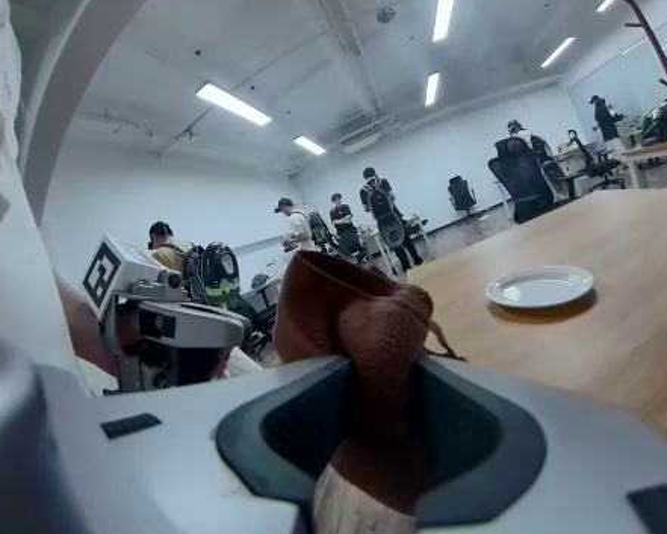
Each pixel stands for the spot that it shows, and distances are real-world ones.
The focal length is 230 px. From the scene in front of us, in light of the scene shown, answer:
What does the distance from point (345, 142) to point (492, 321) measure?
574.1cm

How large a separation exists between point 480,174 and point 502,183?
4011 mm

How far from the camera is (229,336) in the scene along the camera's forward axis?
0.668 feet

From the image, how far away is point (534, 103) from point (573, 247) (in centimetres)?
680.1

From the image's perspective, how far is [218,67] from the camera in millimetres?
2019

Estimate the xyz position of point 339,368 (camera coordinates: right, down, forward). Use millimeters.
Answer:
(2, 43, 93)

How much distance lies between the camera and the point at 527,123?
3742 mm

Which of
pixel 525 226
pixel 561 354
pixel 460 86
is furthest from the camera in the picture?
pixel 460 86

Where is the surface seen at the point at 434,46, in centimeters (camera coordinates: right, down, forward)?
(163.0, -398.2, 277.9)

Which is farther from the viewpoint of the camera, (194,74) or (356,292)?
(194,74)

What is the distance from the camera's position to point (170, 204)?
2982 mm

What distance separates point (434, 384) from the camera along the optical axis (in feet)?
0.26

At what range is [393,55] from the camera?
9.570ft

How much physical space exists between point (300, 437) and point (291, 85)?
13.687 ft

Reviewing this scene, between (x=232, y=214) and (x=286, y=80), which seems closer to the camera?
(x=286, y=80)

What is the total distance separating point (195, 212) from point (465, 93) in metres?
6.18

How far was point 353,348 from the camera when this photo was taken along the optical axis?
10.1cm

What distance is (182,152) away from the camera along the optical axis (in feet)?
10.83

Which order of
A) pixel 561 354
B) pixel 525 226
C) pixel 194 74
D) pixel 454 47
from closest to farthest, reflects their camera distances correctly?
pixel 561 354
pixel 525 226
pixel 194 74
pixel 454 47

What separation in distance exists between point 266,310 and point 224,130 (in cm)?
297.1

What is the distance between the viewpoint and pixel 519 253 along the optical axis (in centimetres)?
42.9

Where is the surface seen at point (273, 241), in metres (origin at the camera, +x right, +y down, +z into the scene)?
(-1.269, -0.525, 4.789)

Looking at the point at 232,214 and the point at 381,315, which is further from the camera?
the point at 232,214
